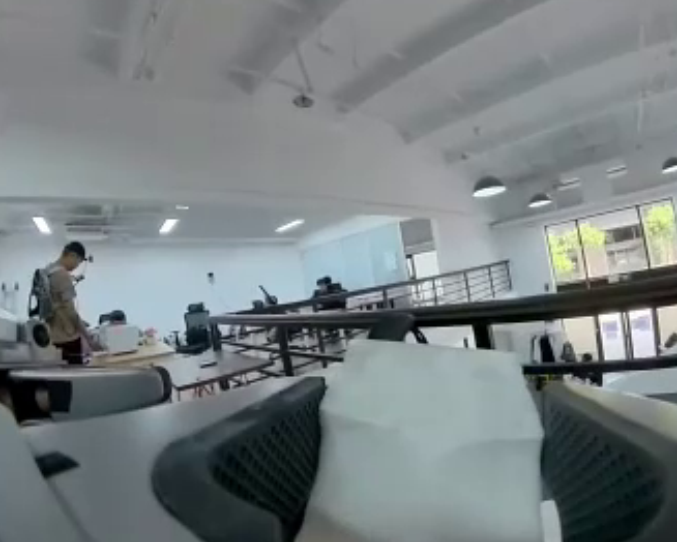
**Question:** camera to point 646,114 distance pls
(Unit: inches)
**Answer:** 130.9 in

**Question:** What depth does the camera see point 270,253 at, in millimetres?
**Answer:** 6812 mm

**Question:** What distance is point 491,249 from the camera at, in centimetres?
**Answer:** 648.0 cm

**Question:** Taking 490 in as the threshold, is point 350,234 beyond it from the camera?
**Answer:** no

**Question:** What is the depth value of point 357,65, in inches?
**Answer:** 140.7 in

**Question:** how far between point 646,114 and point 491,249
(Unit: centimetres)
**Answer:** 432.1 cm

